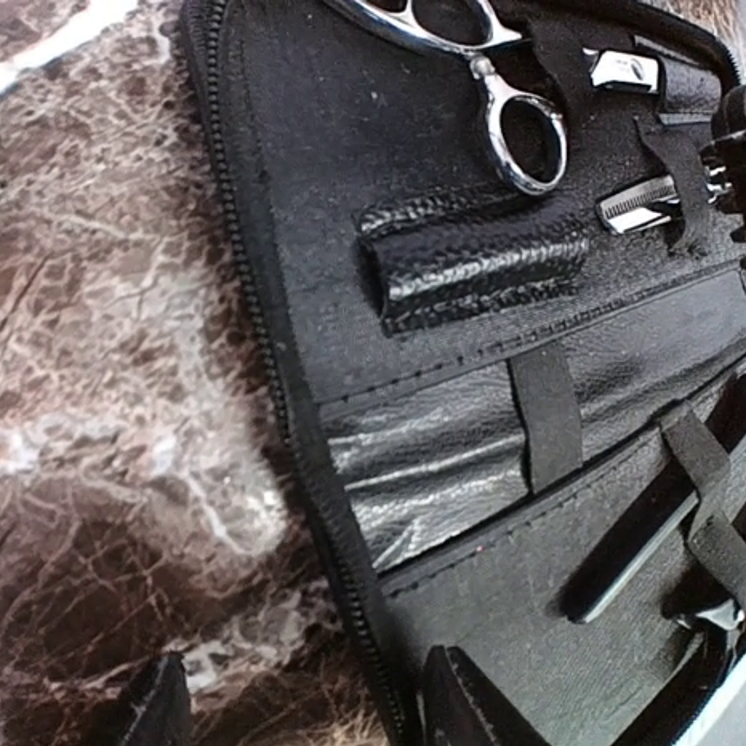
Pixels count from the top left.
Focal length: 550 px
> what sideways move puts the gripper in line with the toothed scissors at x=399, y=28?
Right 1.8 centimeters
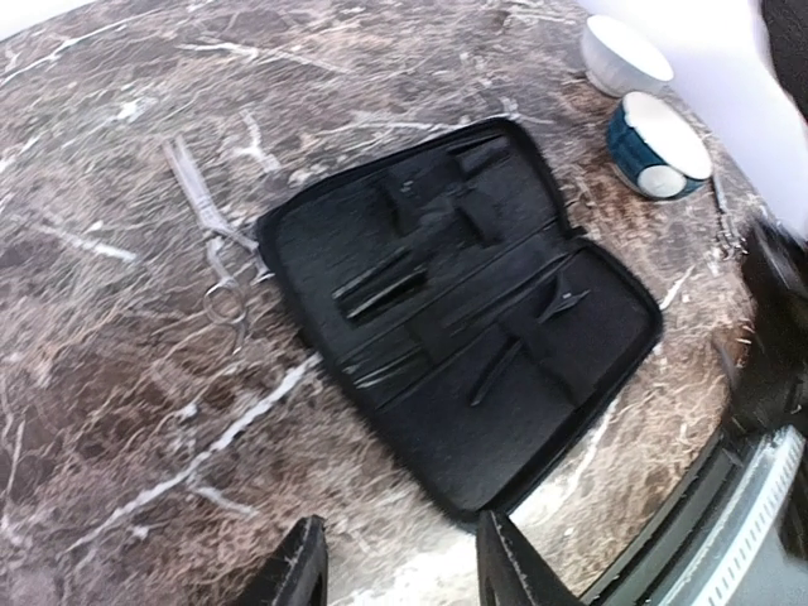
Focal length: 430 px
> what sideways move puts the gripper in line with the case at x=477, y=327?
Right 4.7 centimeters
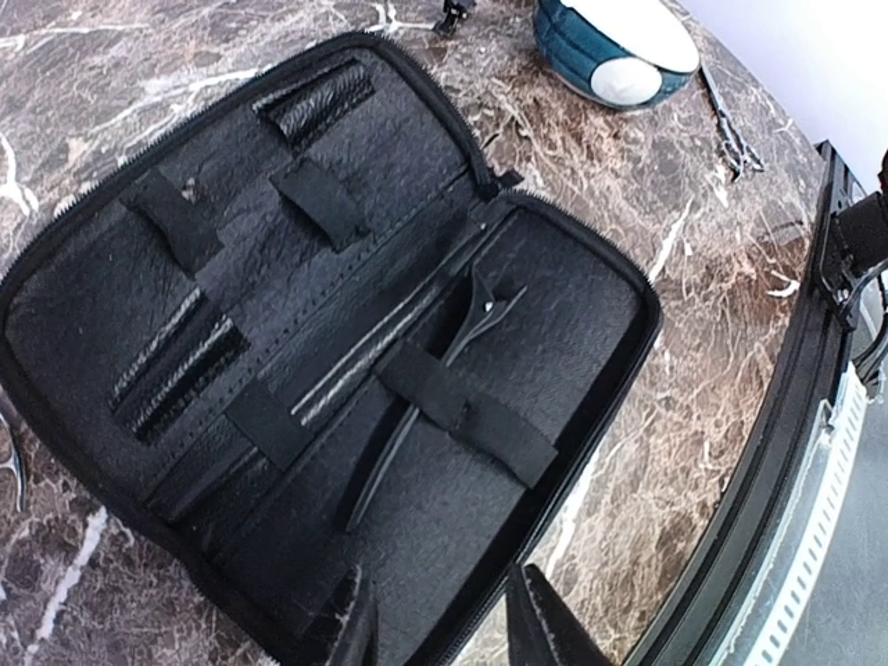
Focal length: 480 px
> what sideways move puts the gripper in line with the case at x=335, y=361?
Left 3.9 centimeters
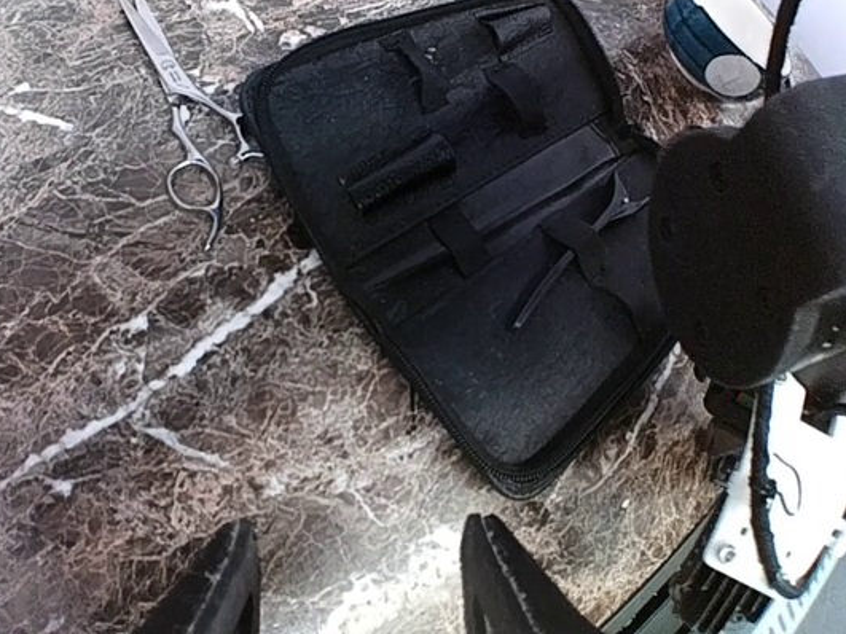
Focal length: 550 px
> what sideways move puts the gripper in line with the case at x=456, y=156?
Right 4.7 centimeters
